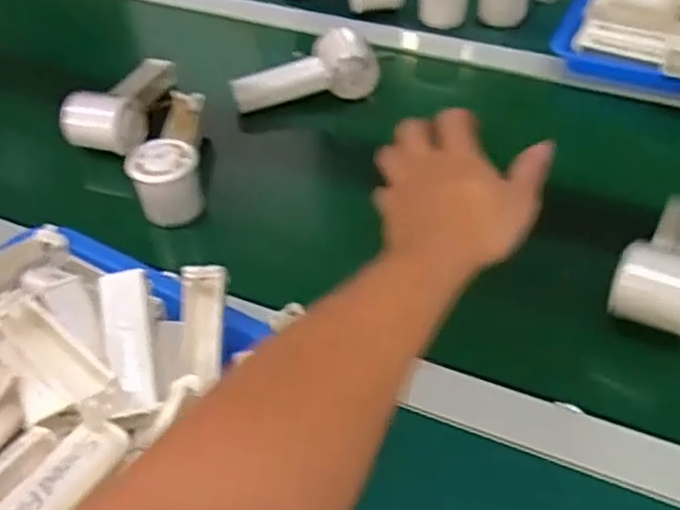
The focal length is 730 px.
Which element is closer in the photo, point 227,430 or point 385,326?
point 227,430

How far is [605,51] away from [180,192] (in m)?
0.470

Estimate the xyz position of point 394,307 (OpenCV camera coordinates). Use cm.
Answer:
(2.7, 2.6, 36.0)

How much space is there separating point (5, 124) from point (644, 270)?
1255 millimetres

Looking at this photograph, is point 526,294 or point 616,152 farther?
point 616,152

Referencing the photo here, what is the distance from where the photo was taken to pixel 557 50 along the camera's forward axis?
2.584 ft

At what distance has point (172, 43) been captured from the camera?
4.900 feet

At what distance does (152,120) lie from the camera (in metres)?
0.723

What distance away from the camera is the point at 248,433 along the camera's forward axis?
0.905ft

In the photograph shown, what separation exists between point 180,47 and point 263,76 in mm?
839

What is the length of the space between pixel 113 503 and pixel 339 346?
0.128m

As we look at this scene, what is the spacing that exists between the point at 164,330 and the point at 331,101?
0.374 meters

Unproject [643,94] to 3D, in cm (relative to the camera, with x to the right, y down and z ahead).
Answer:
(32.2, -17.0, 77.0)

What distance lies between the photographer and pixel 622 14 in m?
0.802

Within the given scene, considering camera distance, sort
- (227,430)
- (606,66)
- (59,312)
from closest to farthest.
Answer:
(227,430), (59,312), (606,66)

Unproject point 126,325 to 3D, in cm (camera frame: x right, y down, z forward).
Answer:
(-14.0, 4.6, 47.8)

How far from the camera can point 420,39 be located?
2.942 ft

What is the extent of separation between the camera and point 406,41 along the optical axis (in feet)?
2.949

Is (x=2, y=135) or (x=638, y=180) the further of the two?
(x=2, y=135)

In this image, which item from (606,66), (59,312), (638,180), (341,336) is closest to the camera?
(341,336)

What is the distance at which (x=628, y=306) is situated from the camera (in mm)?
507

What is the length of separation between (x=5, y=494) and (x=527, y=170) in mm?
366

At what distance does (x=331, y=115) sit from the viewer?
2.650 ft
